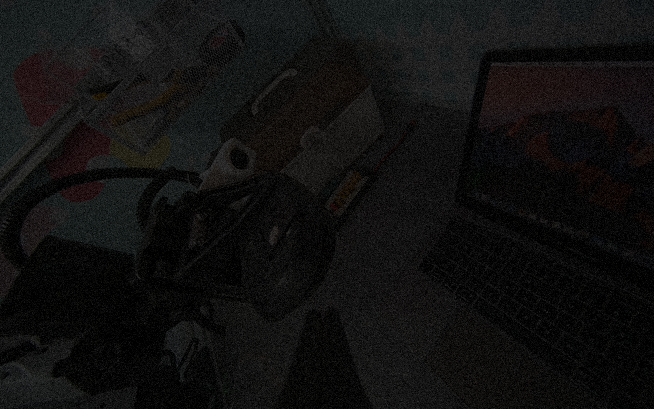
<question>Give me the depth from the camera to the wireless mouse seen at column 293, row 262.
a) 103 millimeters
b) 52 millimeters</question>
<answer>a</answer>
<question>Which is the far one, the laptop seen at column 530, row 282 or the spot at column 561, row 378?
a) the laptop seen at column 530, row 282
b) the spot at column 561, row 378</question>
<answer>a</answer>
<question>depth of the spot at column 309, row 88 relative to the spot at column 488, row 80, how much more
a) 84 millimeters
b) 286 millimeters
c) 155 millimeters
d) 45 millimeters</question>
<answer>c</answer>
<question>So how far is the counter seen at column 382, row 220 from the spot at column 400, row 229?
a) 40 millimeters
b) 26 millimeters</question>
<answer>a</answer>
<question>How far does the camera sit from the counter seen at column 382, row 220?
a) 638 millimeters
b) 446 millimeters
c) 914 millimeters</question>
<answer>b</answer>
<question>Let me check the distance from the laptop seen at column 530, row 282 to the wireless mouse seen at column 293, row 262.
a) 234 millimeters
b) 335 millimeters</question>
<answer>b</answer>
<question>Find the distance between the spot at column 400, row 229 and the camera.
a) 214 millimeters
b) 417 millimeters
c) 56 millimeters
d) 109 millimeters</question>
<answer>b</answer>
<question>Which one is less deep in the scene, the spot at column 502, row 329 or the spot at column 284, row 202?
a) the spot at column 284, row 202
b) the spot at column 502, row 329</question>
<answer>a</answer>
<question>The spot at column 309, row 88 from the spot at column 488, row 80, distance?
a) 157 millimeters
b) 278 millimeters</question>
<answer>b</answer>
